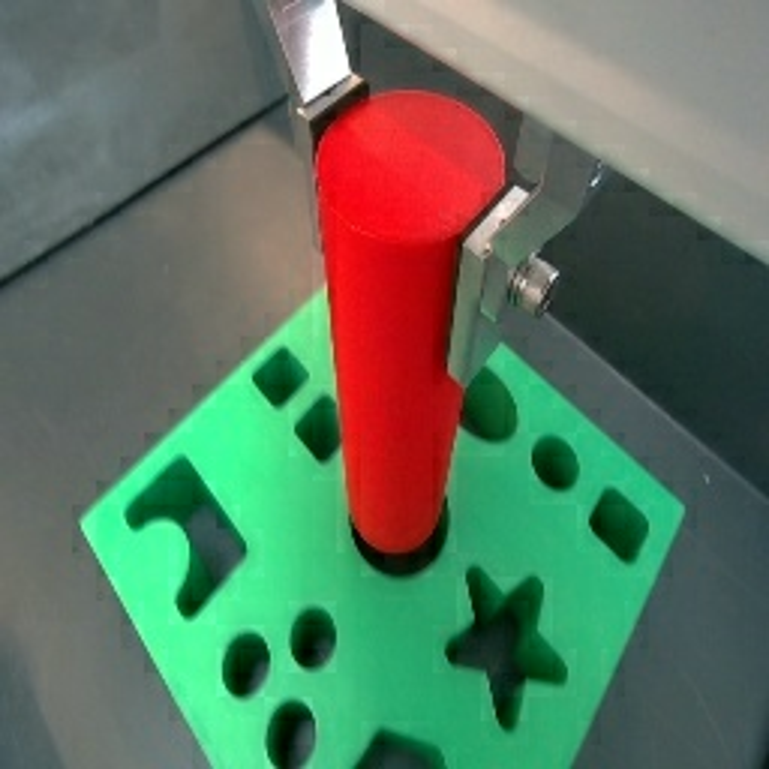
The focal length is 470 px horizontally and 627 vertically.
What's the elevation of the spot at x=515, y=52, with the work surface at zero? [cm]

24.4 centimetres

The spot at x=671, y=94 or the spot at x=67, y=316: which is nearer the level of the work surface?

the spot at x=67, y=316

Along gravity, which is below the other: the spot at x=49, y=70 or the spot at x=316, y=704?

the spot at x=316, y=704

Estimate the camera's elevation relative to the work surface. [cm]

28.3 centimetres

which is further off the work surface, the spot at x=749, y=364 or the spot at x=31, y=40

the spot at x=31, y=40

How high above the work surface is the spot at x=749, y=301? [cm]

8.1 centimetres

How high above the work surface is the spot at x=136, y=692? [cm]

0.0 centimetres

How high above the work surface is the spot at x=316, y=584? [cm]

5.0 centimetres

